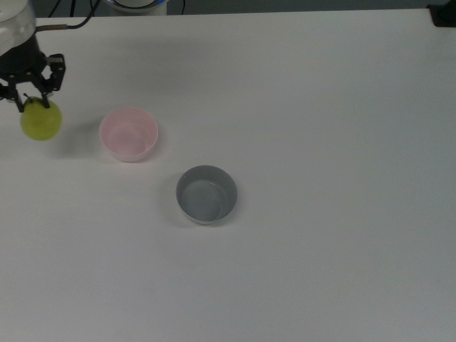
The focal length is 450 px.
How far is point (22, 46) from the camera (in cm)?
62.0
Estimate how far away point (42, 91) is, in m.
0.74
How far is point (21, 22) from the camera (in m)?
0.58
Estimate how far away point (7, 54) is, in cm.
61.8
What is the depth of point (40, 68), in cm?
69.4
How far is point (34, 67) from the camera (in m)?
0.69
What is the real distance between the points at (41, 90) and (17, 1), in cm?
19.3
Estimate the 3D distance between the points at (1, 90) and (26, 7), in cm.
18.8
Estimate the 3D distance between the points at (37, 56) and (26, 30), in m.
0.07
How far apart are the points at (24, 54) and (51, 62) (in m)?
0.07
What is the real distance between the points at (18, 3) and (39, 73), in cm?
15.0
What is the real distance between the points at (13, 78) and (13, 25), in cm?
12.4
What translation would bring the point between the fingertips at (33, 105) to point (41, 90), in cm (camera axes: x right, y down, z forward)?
2.8, -1.6, -4.5
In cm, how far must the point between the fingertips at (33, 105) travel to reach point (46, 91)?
5.7
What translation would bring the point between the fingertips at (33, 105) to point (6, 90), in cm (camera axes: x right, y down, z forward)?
-2.7, -1.5, -5.2
